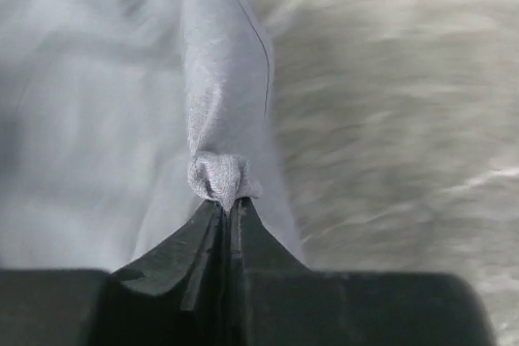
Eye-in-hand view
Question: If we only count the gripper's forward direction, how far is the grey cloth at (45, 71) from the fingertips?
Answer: 20.9 cm.

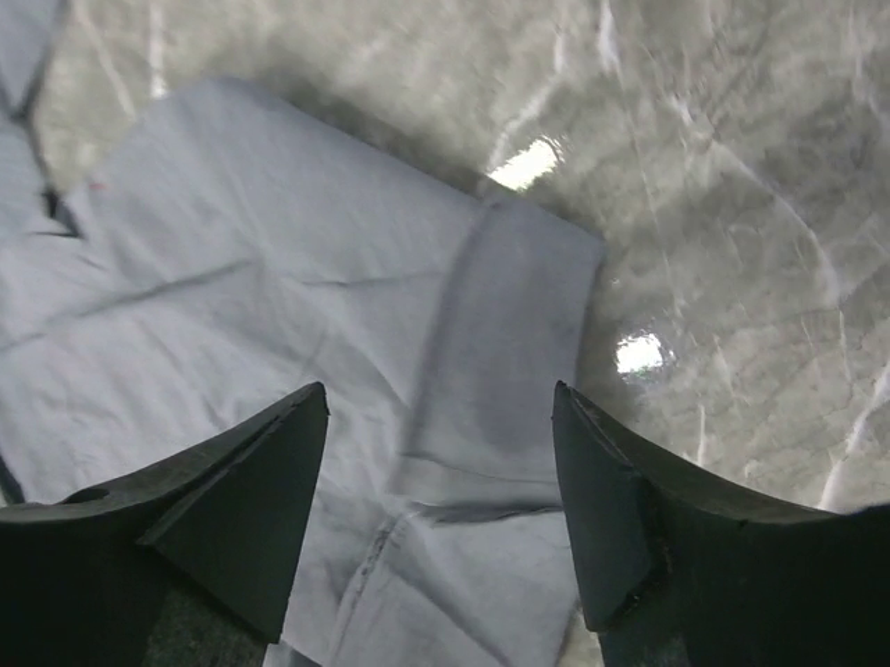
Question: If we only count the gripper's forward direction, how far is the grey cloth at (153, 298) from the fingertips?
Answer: 13.6 cm.

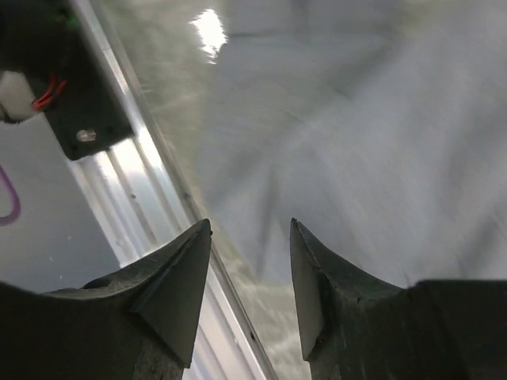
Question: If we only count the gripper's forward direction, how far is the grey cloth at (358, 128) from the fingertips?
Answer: 9.9 cm.

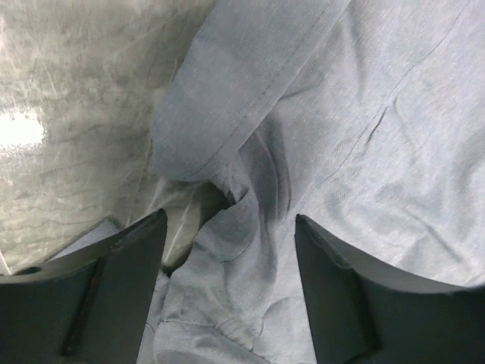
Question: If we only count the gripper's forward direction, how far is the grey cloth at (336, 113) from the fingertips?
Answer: 4.4 cm.

